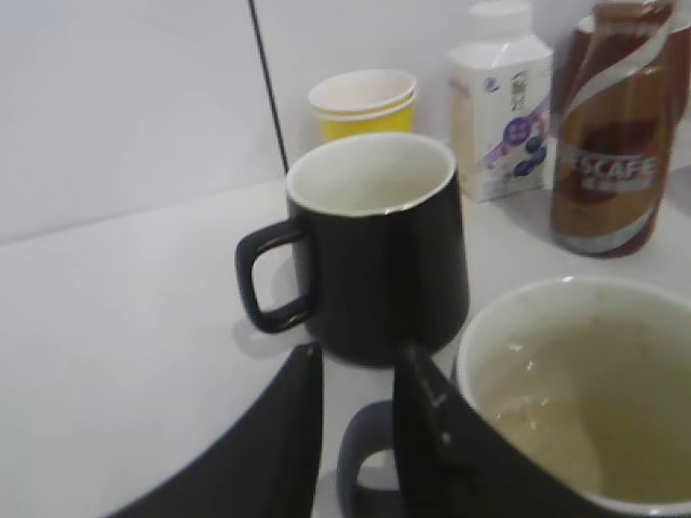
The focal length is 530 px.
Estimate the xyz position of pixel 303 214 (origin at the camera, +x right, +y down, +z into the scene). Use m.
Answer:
(-0.018, -0.012, 0.231)

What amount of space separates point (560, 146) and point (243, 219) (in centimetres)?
22.3

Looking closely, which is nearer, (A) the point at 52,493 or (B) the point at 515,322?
(B) the point at 515,322

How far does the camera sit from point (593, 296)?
174 mm

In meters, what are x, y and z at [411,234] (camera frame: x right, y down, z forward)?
(0.028, -0.003, 0.223)

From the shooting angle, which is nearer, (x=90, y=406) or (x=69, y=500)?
(x=69, y=500)

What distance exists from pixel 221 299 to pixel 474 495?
10.56 inches

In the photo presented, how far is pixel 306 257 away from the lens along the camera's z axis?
242 mm

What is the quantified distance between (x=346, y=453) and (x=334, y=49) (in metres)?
0.326

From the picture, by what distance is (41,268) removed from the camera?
0.374 meters

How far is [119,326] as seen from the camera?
309 millimetres

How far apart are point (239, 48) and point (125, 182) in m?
0.135

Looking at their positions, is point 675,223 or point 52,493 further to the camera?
point 675,223

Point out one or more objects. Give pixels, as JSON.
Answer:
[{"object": "handle", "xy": [357, 462]}]

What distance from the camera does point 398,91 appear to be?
364mm

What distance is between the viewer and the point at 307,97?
1.388 feet

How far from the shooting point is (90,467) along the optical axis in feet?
0.758

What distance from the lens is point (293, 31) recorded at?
1.301ft
